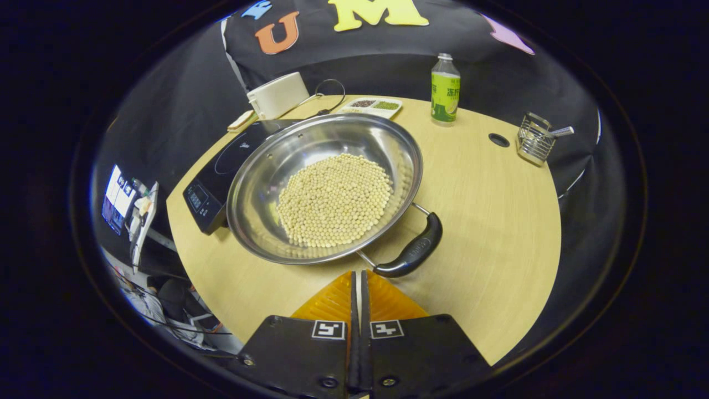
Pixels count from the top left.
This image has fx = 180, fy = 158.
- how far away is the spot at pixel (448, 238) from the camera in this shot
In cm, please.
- 20.8 cm
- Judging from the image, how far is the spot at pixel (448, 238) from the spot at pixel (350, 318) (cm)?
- 18.2 cm
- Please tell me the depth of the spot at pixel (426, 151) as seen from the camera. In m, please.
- 0.311 m
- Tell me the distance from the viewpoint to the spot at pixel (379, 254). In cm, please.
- 21.6 cm
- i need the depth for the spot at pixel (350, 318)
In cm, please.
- 7.6 cm
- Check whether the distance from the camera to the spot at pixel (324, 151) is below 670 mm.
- Yes
